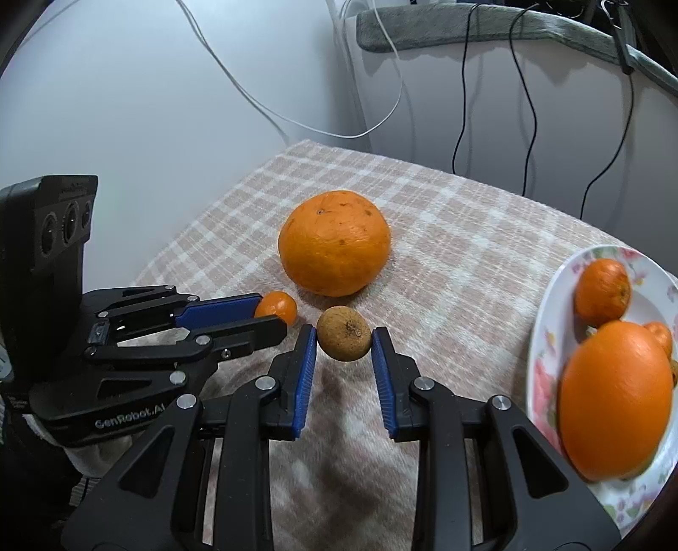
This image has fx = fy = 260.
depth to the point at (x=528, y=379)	3.3 inches
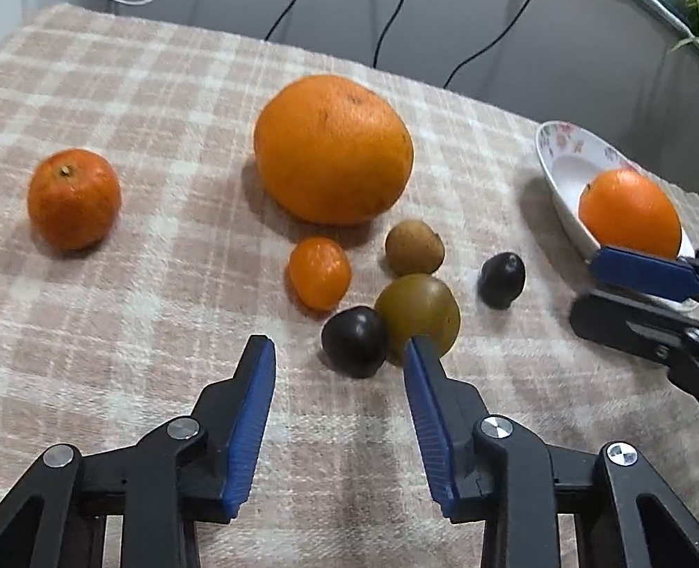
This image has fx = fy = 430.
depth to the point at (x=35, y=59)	7.3 inches
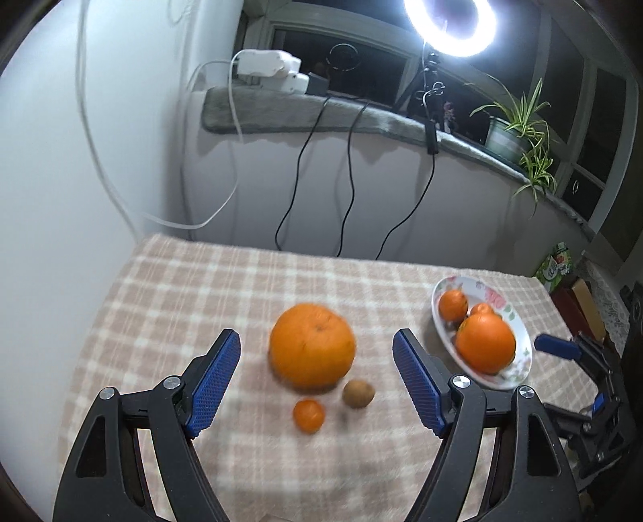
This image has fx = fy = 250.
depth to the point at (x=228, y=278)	10.8 inches
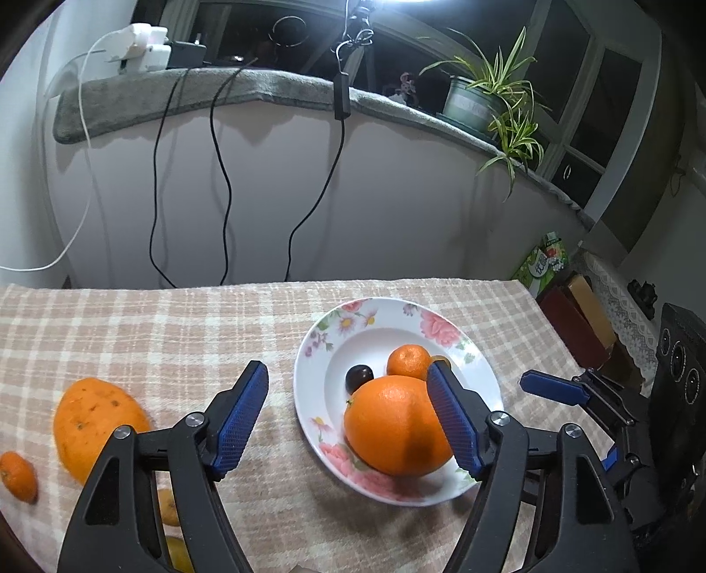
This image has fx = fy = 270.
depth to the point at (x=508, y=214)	23.3 inches
